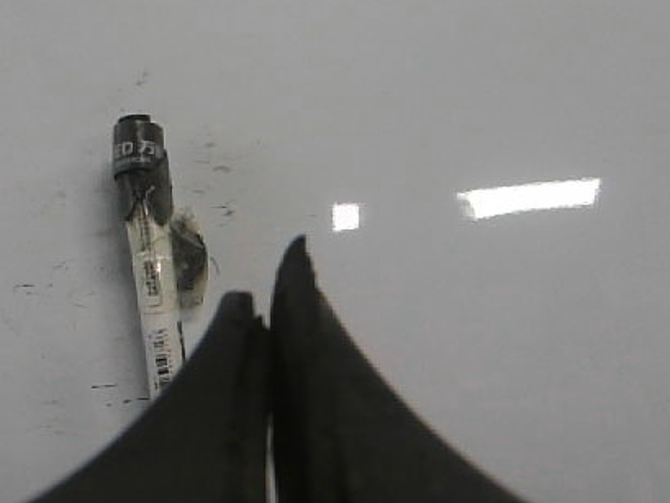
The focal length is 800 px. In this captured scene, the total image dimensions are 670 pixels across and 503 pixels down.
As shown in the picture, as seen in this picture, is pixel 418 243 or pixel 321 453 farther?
pixel 418 243

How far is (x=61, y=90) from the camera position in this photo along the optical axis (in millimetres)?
325

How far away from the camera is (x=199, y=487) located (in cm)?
7.1

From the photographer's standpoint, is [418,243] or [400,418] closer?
[400,418]

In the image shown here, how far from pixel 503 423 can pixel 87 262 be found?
17.7cm

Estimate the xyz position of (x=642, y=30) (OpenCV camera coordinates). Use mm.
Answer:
(130, -94, 344)

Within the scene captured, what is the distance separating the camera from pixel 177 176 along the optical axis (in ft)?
1.076

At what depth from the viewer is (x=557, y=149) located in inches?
13.36

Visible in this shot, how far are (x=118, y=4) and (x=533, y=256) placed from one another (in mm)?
202

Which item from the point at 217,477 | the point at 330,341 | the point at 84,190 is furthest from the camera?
the point at 84,190

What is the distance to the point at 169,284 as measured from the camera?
0.989 feet

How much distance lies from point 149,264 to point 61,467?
0.292ft

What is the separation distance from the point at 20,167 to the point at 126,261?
5.9cm

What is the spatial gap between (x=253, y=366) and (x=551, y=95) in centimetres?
26.5

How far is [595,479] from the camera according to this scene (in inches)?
13.12

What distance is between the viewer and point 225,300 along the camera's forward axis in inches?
4.88

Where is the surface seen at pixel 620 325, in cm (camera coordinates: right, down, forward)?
(11.3, 2.9, 33.8)

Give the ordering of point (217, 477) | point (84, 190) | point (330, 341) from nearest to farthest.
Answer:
point (217, 477)
point (330, 341)
point (84, 190)

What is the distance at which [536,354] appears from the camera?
33.4 cm

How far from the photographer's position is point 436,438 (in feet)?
0.279

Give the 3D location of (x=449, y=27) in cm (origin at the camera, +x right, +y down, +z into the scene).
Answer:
(4.9, -9.5, 33.8)

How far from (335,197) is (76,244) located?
0.108 meters

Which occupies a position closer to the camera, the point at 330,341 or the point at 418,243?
the point at 330,341
